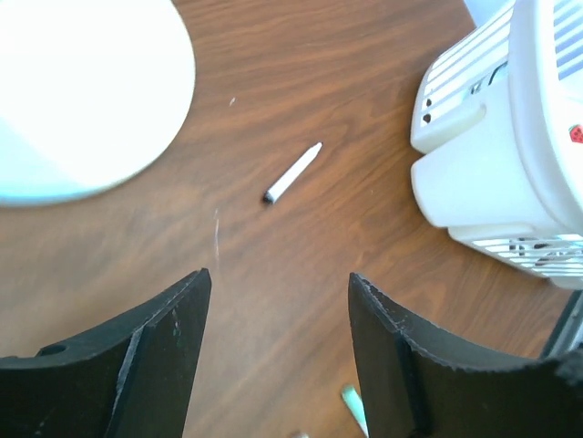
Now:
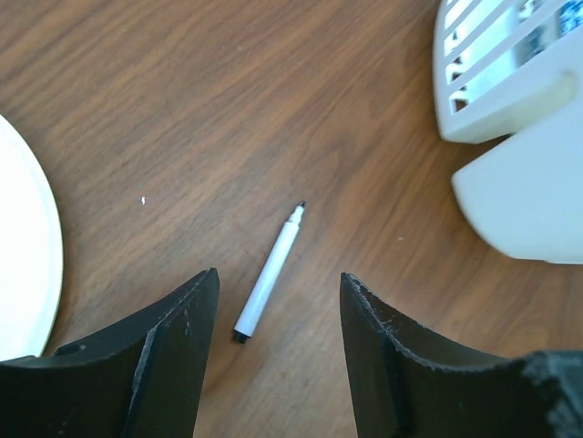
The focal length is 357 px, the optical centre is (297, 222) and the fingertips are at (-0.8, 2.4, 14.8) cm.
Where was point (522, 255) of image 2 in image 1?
[442, 223]
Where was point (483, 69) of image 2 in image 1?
[444, 101]
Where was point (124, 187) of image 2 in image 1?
[224, 88]
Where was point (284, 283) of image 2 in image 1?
[299, 183]
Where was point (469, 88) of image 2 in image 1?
[433, 113]
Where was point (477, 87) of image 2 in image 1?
[438, 111]
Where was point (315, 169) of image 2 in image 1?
[332, 129]
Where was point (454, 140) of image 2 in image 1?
[417, 145]
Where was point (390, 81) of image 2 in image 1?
[387, 101]
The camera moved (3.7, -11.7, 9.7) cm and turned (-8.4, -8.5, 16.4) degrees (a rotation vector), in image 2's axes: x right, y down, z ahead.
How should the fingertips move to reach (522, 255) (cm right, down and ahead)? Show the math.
Match in image 1: (442, 223)
Lens distortion: small
Corrected for the turn = (442, 223) rotated by (8.4, 8.5, -16.4) degrees = (497, 116)
Disparity in y = 116 - 255 = -139 px
Pixels from centre = 116 - 222 = -106 px
Depth = (focal length · move down - pixels from centre · move ahead) / disparity = (357 · (-11.7) - (-106) · 9.7) / (-139) = (-4176.9 - (-1028.2)) / (-139) = -3148.7 / (-139) = 22.7 cm
Right of the camera ≈ 14.5 cm
Down from the camera ≈ 2.2 cm
Offset = (right, down, depth) - fingertips = (14.5, 2.2, 22.7) - (-0.8, 2.4, 14.8) = (15.3, -0.2, 7.9) cm
Would the fingertips close on that exact spot? no
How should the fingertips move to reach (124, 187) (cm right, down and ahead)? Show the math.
Match in image 1: (224, 88)
Lens distortion: small
Corrected for the turn = (224, 88) rotated by (8.4, 8.5, -16.4) degrees = (231, 50)
Disparity in y = 50 - 187 = -137 px
Pixels from centre = 50 - 222 = -172 px
Depth = (focal length · move down - pixels from centre · move ahead) / disparity = (357 · (-11.7) - (-172) · 9.7) / (-137) = (-4176.9 - (-1668.4)) / (-137) = -2508.5 / (-137) = 18.3 cm
Right of the camera = (x - centre x) · depth / focal length = (124 - 297) · 18.3 / 357 = -8.9 cm
Down from the camera = (y - centre y) · depth / focal length = (187 - 222) · 18.3 / 357 = -1.8 cm
Offset = (right, down, depth) - fingertips = (-8.9, -1.8, 18.3) - (-0.8, 2.4, 14.8) = (-8.1, -4.2, 3.5) cm
Would the fingertips close on that exact spot? no
